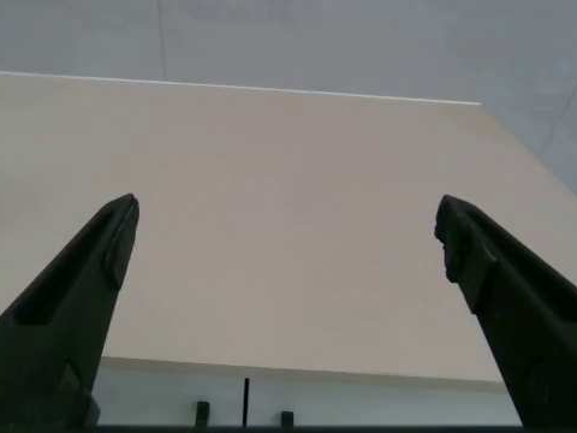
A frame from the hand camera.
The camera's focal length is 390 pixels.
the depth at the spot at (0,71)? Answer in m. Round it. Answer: 0.72m.
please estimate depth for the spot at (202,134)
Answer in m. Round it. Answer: 0.55m.
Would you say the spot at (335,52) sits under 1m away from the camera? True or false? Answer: True.
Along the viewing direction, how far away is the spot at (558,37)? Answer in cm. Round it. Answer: 72cm.
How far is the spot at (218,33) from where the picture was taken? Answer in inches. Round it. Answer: 27in.
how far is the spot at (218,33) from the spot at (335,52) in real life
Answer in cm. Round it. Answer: 22cm.
